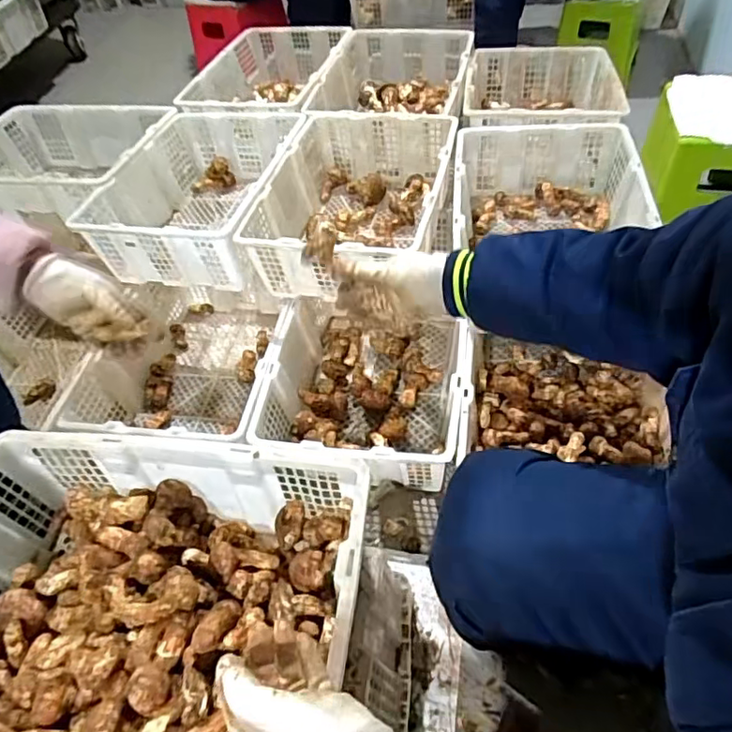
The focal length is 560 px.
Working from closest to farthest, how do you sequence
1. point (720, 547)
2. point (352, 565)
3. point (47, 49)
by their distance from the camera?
point (720, 547)
point (352, 565)
point (47, 49)

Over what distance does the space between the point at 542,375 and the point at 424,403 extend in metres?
0.244

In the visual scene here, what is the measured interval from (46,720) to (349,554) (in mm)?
327

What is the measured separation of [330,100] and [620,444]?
40.60 inches

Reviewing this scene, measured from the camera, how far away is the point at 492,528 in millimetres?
514

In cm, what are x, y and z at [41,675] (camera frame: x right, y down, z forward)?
(-34.6, 32.9, 64.7)

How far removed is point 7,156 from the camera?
1418mm

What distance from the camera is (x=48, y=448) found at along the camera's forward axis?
2.352ft

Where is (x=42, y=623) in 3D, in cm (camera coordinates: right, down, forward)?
(-37.8, 29.9, 70.3)

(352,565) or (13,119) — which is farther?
(13,119)

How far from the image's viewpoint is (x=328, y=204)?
1313 millimetres

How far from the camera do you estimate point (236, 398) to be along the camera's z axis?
1.205 metres

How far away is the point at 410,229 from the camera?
48.42 inches

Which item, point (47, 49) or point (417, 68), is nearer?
point (417, 68)

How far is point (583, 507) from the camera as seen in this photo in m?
0.506

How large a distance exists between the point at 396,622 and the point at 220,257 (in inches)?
27.47

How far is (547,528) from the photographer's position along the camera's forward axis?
0.505 metres

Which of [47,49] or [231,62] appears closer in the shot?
[231,62]

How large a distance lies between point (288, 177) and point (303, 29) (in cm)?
74.4

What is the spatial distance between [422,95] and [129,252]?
2.981ft

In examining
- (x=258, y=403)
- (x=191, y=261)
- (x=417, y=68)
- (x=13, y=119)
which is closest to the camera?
(x=258, y=403)

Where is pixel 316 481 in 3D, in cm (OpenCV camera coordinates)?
(-5.8, 13.4, 68.2)

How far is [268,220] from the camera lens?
1115mm
